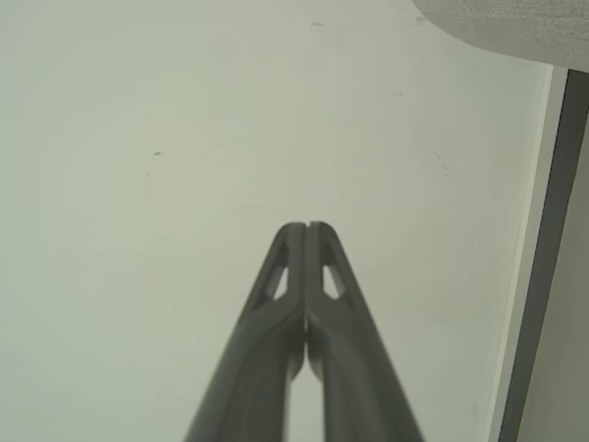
(1) What's the depth to point (x=569, y=326)? Reply in plain English.
Solution: In this image, the depth of point (x=569, y=326) is roughly 733 millimetres.
(2) What's the range from the camera to point (x=343, y=165)? Reply in plain English.
Solution: The picture puts point (x=343, y=165) at a depth of 643 millimetres.
(3) Between point (x=499, y=339) and point (x=569, y=326), how far is it? Reply in plain English.
Solution: The direct distance between point (x=569, y=326) and point (x=499, y=339) works out to 118 millimetres.
(4) In this picture, how far from the camera is point (x=329, y=163)? Reply in plain English.
Solution: Point (x=329, y=163) has a depth from the camera of 641 millimetres.
